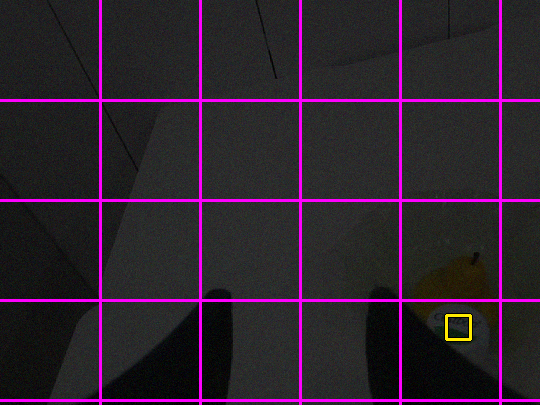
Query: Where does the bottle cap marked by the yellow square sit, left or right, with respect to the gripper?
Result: From what I can see, right.
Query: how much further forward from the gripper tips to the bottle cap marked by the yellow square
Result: The bottle cap marked by the yellow square is 9.9cm ahead.
